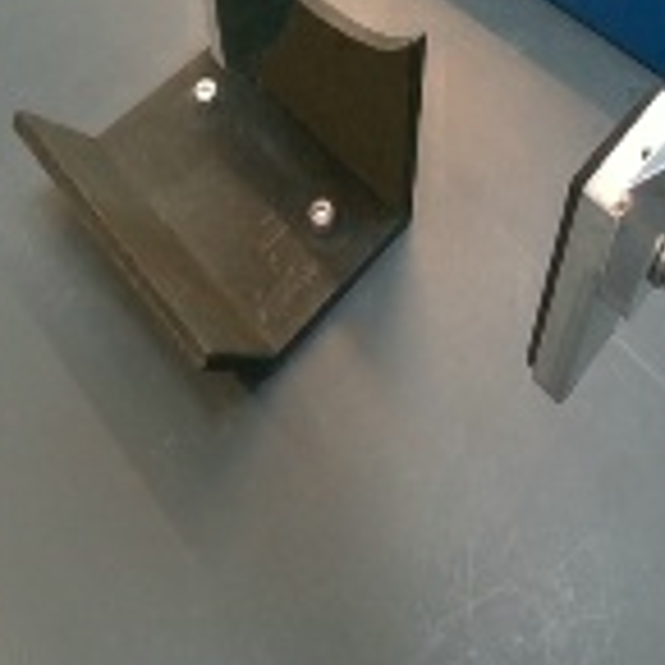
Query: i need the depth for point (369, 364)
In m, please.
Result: 0.273
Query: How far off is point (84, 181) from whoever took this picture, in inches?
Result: 10.6
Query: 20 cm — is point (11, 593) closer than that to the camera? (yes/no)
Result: No.
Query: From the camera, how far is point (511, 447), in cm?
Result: 25.8
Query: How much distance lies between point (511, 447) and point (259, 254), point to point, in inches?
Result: 4.4
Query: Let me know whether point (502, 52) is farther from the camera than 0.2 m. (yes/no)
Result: Yes.
